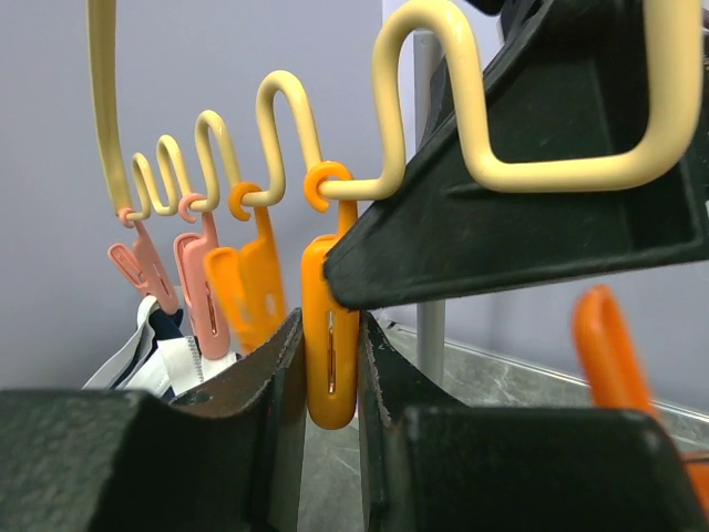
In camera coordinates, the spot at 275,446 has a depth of 7 centimeters.
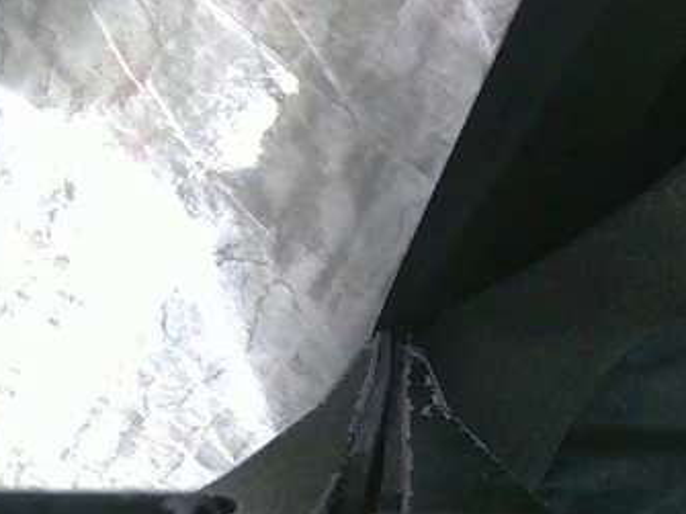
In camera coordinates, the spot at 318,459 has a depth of 9 centimeters.
